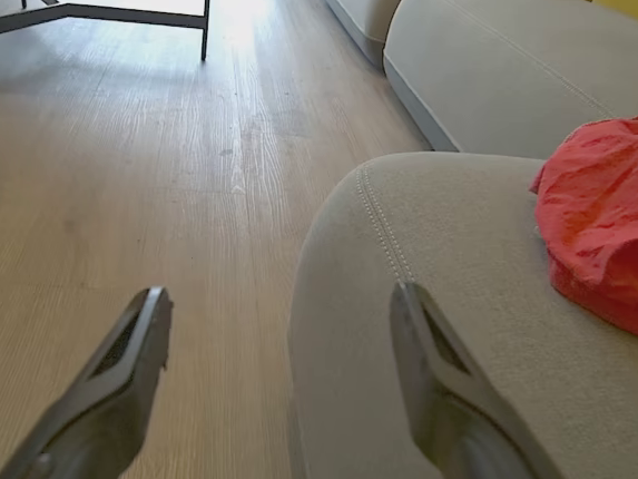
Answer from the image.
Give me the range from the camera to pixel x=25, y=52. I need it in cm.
141.0 centimetres.
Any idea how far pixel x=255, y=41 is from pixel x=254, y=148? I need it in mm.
757 millimetres
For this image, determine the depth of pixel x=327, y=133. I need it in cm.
I'd estimate 130.9 centimetres.
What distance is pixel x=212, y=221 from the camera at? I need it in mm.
The depth is 950 millimetres.
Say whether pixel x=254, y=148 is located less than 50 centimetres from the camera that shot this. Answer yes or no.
No.
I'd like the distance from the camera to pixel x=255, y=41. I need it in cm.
Around 178.5 centimetres.
